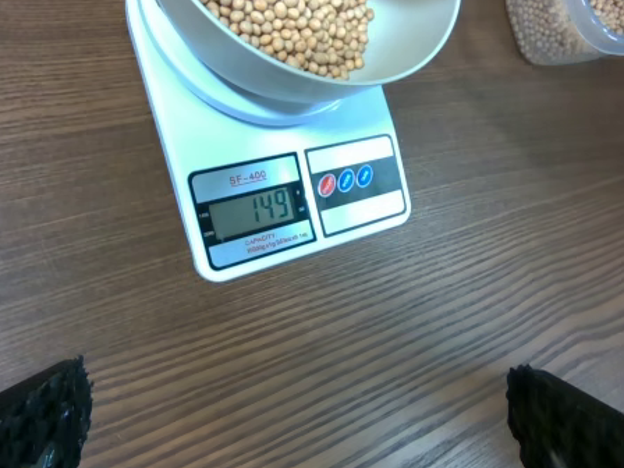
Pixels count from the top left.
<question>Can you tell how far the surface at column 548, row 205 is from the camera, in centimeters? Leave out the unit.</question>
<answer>39.5</answer>
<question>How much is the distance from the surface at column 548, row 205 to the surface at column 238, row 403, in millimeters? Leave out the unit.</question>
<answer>309</answer>
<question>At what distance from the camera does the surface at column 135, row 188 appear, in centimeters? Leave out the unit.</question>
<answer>25.1</answer>
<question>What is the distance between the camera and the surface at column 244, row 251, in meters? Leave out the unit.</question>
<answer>0.256</answer>
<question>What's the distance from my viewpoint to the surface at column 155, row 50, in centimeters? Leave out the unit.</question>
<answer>24.2</answer>
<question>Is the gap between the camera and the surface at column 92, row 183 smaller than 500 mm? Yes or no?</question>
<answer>yes</answer>
